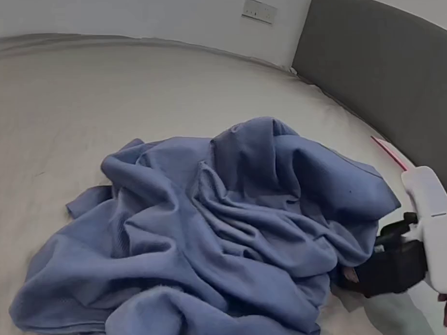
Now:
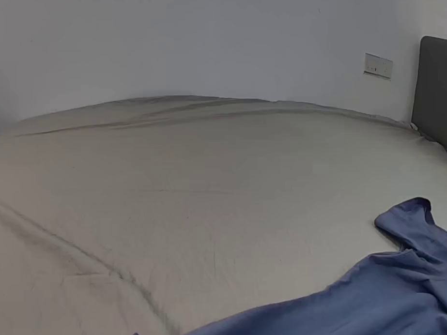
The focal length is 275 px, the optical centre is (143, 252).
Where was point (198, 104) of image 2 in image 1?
[54, 39]
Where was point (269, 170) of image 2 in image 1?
[74, 82]
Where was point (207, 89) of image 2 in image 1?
[70, 27]
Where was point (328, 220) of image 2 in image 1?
[104, 113]
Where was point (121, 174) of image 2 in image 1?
out of view
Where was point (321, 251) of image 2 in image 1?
[75, 135]
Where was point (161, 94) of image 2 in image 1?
[24, 33]
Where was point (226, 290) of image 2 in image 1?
out of view
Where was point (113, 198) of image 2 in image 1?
out of view
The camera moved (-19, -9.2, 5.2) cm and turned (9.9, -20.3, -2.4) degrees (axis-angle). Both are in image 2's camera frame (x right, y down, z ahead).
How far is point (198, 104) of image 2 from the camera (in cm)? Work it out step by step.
Match in image 1: (54, 39)
Lens distortion: too large to triangulate
Estimated depth: about 91.7 cm
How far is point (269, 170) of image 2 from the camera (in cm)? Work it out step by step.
Match in image 1: (74, 82)
Lens distortion: too large to triangulate
Estimated depth: about 48.2 cm
